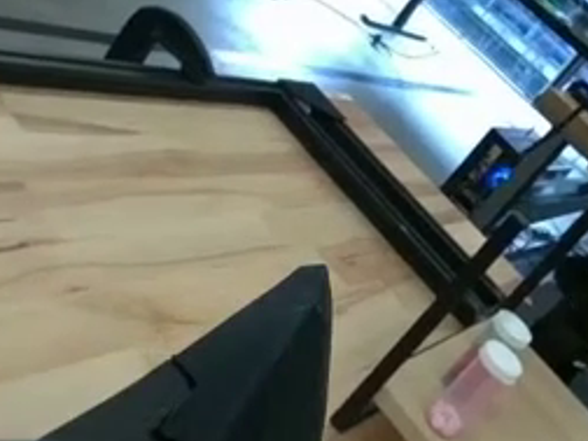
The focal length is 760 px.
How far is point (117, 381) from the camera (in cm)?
39.0
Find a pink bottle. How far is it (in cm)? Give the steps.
Pixel: (491, 372)
Edges: (438, 434), (510, 351)
Size in pixels = sqrt((510 - 438)^2 + (434 - 351)^2) = 110 px
Actual size ≈ 6.6 cm
Distance = focal length * actual size / size in pixels = 760 * 6.6 / 110 = 45.6 cm
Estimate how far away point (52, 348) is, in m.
0.380
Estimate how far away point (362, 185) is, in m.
0.728
